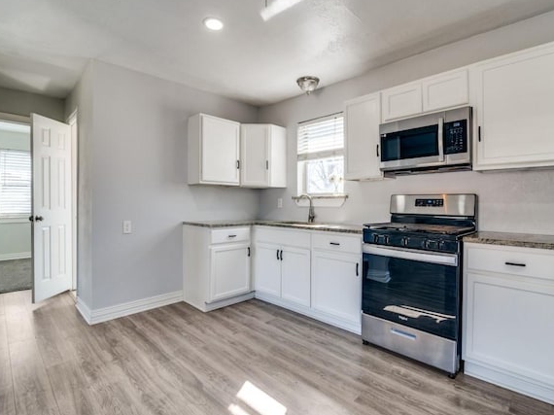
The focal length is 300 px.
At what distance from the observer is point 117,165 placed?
3.05 metres

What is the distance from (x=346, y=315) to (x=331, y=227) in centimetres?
78

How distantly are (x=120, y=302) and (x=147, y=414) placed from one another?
1649 millimetres

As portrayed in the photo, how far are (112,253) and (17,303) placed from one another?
4.90 ft

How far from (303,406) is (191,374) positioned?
0.80 m

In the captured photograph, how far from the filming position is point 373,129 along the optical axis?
8.97 ft

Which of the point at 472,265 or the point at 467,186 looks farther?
the point at 467,186

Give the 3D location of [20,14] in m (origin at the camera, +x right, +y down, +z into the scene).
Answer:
(-1.85, -1.40, 2.20)

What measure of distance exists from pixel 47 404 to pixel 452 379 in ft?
8.13

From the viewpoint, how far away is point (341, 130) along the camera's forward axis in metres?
3.43

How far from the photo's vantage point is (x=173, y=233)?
11.4ft

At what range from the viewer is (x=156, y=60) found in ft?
9.58

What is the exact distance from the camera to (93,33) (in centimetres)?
244

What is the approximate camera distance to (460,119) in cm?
219

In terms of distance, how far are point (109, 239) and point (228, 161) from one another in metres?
1.50

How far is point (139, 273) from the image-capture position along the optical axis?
321 centimetres

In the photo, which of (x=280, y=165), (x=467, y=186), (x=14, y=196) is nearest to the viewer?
(x=467, y=186)

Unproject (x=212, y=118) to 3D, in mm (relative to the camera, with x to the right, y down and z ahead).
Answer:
(-734, -1022, 3426)

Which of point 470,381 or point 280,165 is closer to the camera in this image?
point 470,381

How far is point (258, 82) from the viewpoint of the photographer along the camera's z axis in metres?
3.40

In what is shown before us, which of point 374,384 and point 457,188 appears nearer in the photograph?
point 374,384

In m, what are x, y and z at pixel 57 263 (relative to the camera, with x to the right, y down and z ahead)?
(-2.60, 0.67, 3.64)

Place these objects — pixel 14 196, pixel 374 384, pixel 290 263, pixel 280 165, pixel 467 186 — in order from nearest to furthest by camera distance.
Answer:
pixel 374 384
pixel 467 186
pixel 290 263
pixel 280 165
pixel 14 196
